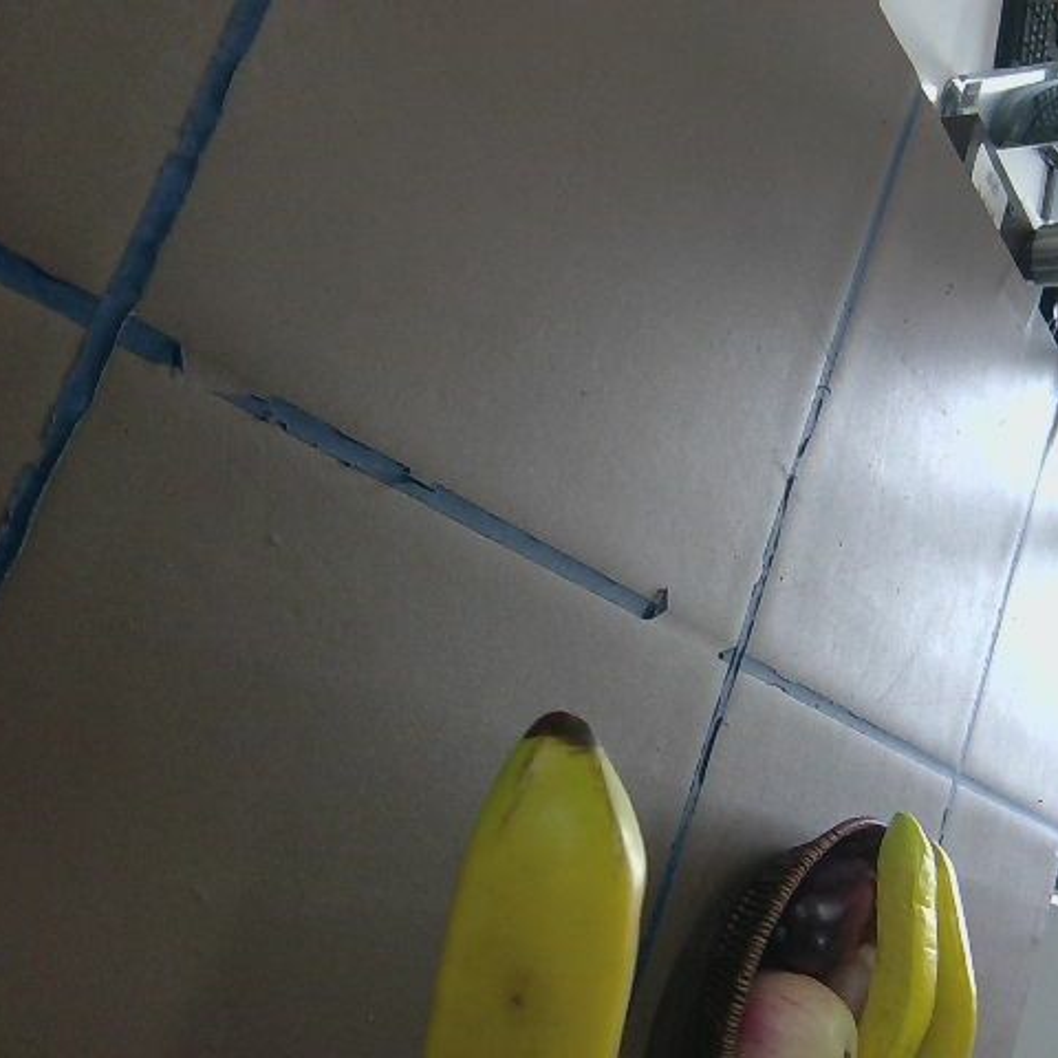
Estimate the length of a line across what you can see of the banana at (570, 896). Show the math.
Actual size: about 3.1 cm
Opposite edges: (461, 878), (640, 909)
Size in the image = sqrt((640 - 461)^2 + (909 - 878)^2) = 182 px
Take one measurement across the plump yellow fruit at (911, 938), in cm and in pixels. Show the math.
Actual size: about 3.6 cm
Opposite edges: (878, 935), (935, 941)
Size in the image = sqrt((935 - 878)^2 + (941 - 935)^2) = 57 px
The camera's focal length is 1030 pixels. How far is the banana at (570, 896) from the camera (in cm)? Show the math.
Distance from the camera = focal length * actual size / size in the image = 1030 * 3.1 / 182 = 17.5 cm
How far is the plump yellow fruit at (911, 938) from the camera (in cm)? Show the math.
Distance from the camera = focal length * actual size / size in the image = 1030 * 3.6 / 57 = 65.1 cm
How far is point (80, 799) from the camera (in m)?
0.32
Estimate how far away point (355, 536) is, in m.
0.38
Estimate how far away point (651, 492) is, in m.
0.51
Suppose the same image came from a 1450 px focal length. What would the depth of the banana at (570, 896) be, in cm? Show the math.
Distance from the camera = focal length * actual size / size in the image = 1450 * 3.1 / 182 = 24.7 cm
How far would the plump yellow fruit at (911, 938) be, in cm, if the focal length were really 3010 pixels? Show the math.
Distance from the camera = focal length * actual size / size in the image = 3010 * 3.6 / 57 = 190.1 cm
